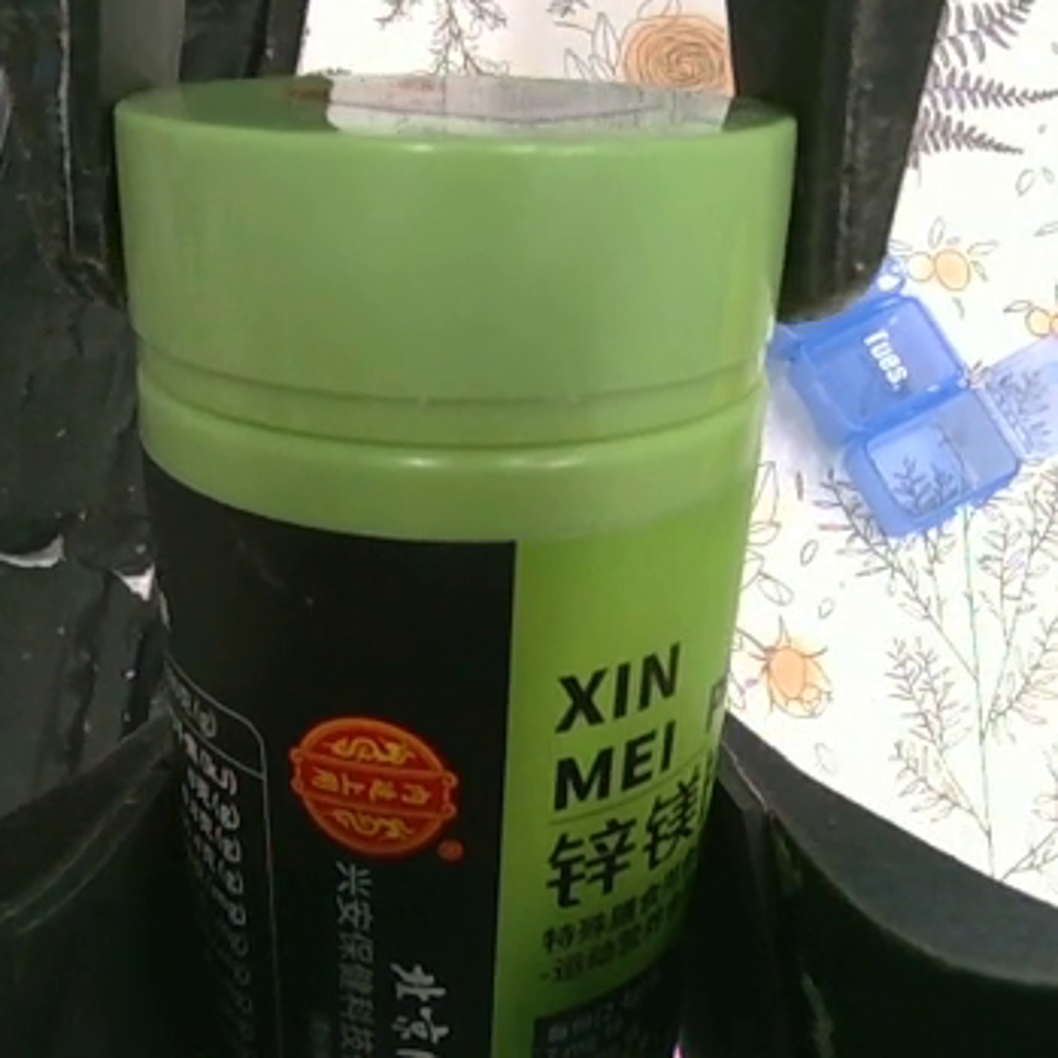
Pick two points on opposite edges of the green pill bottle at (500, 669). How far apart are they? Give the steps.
Real span: about 4.4 cm
Endpoints: (168, 669), (726, 669)
Span in the image = 726 - 168 = 558 px
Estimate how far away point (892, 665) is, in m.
0.31
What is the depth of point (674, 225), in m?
0.07
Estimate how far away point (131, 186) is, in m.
0.08
